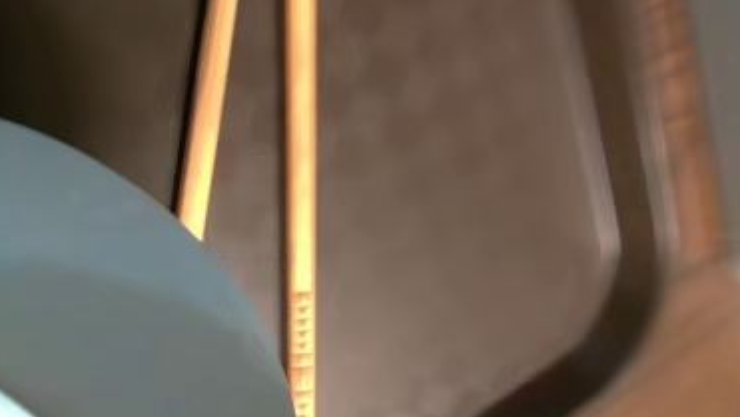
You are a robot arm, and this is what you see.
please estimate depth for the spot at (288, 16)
The depth is 6.4 in.

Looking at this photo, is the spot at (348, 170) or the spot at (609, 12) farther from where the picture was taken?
That's the spot at (609, 12).

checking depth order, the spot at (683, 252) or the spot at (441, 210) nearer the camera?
It's the spot at (441, 210).

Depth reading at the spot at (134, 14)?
The camera is 5.8 in from the spot at (134, 14).

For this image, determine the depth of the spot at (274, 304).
It's about 7.0 in away.

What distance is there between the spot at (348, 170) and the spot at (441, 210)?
approx 1.4 in

